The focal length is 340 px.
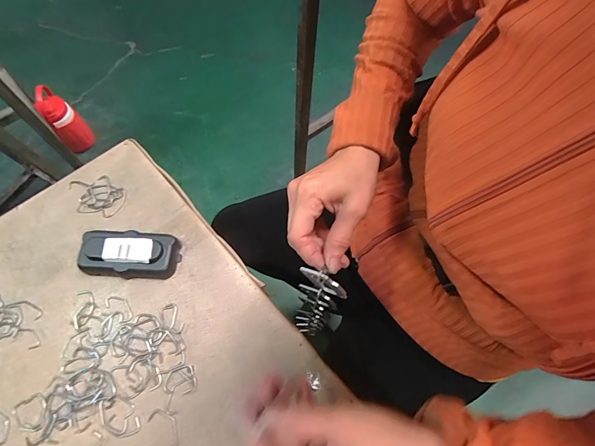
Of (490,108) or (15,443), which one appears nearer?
(490,108)

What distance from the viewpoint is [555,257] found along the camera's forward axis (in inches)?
7.45

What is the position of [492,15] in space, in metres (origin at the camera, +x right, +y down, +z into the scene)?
(0.113, -0.120, 0.194)

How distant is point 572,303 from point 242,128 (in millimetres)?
1469

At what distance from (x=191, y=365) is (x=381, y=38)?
38.5 centimetres

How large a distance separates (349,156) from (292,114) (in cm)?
131.8

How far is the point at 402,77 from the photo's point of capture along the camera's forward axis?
0.330 meters

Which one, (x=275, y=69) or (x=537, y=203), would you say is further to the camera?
(x=275, y=69)

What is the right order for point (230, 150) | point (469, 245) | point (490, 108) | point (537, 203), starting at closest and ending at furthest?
point (537, 203) → point (490, 108) → point (469, 245) → point (230, 150)

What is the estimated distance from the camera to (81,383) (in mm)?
335

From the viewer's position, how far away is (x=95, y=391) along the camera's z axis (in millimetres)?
333

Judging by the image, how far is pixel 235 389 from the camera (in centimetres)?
34.0

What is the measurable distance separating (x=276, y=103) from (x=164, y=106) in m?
0.504

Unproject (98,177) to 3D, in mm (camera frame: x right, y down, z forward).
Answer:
(-255, -58, 428)

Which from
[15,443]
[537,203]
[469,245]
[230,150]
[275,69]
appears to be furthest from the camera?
[275,69]

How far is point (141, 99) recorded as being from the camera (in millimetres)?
1449

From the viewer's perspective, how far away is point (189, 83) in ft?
5.194

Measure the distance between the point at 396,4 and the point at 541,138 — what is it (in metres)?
0.234

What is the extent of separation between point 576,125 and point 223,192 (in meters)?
1.243

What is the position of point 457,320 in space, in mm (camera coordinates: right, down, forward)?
(158, 96, 331)

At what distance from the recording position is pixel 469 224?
0.733 feet

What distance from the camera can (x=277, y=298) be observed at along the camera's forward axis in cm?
113.4

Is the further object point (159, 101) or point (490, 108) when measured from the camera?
point (159, 101)
